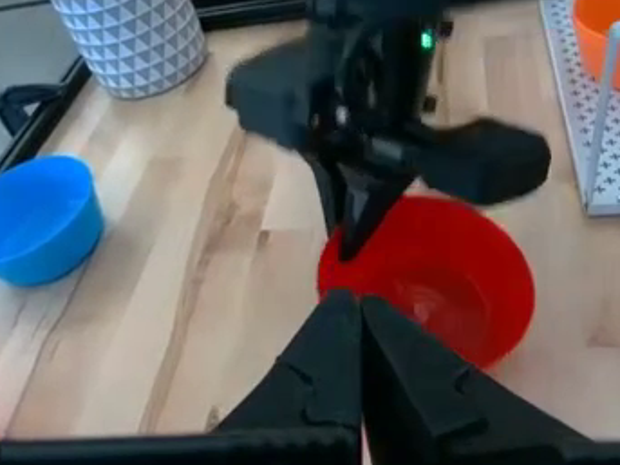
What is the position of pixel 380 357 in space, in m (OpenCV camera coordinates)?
(0.010, 0.017, 0.083)

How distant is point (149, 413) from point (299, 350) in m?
0.32

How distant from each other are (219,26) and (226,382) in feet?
1.53

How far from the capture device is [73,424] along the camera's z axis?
377 mm

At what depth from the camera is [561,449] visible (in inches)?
1.52

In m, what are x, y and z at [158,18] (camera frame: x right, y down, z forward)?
(-0.152, -0.213, 0.578)

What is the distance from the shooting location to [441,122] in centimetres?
49.0

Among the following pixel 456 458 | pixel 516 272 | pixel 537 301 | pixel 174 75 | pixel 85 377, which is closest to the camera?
pixel 456 458

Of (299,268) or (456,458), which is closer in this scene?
(456,458)

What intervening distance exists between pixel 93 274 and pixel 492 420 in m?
0.45

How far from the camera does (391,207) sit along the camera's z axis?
336 mm

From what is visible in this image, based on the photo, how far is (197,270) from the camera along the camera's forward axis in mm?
440

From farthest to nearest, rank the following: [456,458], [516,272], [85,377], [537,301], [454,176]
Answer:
[85,377]
[537,301]
[516,272]
[454,176]
[456,458]

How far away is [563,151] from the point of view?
436mm

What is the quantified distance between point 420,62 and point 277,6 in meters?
0.43

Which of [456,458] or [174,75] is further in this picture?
[174,75]

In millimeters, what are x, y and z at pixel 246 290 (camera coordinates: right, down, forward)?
(-45, 41, 418)

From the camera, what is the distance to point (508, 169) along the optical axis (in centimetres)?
25.1

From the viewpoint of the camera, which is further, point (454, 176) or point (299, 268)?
point (299, 268)

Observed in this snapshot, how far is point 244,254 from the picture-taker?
1.447ft

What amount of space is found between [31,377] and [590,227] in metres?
0.39

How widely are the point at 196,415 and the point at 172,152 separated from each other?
0.27 metres

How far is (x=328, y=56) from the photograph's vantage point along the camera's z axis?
0.26 metres
